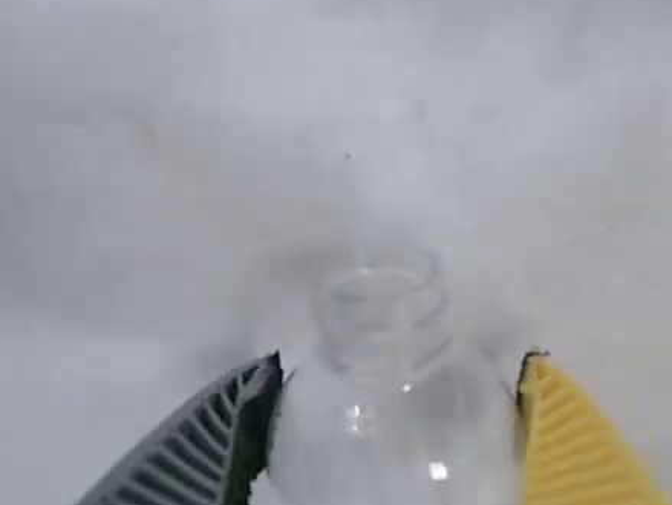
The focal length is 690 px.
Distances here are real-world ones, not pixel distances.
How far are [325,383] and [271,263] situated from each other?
0.02 metres

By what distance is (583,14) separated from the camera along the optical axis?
0.10 m

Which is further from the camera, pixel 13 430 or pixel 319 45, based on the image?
pixel 13 430

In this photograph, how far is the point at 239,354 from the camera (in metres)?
0.13

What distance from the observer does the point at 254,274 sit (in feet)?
0.40

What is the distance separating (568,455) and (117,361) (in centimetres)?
8.2

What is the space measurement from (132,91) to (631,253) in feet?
0.28

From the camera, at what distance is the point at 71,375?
0.13 metres

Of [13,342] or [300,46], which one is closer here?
[300,46]

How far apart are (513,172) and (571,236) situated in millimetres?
16

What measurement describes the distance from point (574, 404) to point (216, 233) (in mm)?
65

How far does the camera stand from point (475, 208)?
0.12 metres

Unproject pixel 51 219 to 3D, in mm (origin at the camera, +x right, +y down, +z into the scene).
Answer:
(-48, -5, 118)

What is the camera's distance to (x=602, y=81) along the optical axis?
0.11 metres

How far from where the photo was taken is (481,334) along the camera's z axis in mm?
125

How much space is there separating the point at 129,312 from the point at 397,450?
5.5 centimetres

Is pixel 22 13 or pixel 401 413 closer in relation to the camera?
pixel 22 13

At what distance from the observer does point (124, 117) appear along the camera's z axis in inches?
4.34

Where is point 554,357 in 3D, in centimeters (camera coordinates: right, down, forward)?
(4.1, 2.0, 12.7)

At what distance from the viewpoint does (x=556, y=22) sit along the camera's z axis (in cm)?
10.2

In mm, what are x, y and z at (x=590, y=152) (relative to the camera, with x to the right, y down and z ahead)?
(41, -16, 110)
